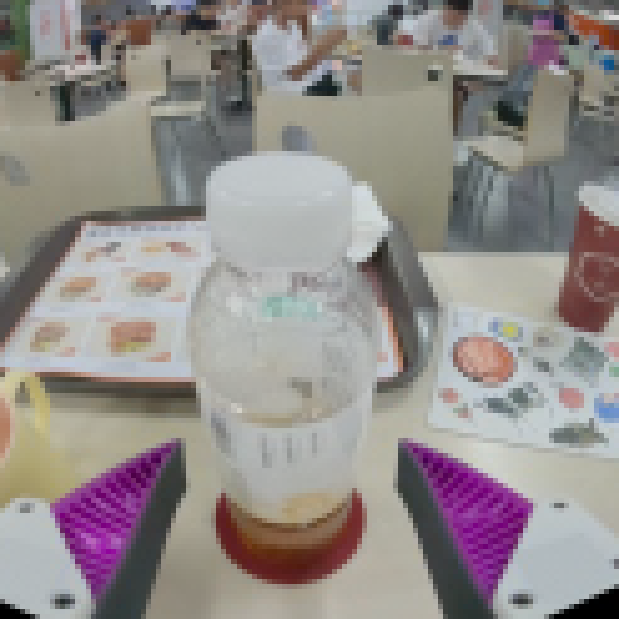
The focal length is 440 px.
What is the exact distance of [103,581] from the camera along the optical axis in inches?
2.83

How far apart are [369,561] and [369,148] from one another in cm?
62.2

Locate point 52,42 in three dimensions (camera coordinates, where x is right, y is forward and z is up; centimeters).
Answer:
(-382.3, 481.1, 394.8)

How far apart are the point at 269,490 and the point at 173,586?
4.57 inches

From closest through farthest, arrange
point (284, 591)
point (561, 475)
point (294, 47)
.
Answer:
1. point (284, 591)
2. point (561, 475)
3. point (294, 47)

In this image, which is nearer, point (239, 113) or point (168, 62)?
point (168, 62)

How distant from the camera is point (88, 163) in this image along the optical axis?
63.6 cm

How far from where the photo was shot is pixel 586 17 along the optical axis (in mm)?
5318

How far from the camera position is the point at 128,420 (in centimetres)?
30.0

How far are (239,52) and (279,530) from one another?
471.9 cm

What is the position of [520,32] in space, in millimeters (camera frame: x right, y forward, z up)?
(3189, 4962, 4013)

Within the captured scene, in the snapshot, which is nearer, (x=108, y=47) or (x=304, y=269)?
(x=304, y=269)

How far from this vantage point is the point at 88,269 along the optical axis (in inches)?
17.58

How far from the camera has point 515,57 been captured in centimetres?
516.8

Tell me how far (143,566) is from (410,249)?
0.386 metres

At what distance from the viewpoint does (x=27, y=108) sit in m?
1.626

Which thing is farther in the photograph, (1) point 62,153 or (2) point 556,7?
(2) point 556,7

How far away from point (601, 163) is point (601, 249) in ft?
14.459

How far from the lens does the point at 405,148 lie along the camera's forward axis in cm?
70.3

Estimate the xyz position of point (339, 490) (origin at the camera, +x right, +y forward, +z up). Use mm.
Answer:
(14, 181, -79)

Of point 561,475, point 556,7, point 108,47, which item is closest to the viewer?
point 561,475

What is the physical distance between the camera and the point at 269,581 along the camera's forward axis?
0.212m

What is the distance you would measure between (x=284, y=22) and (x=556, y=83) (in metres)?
1.438
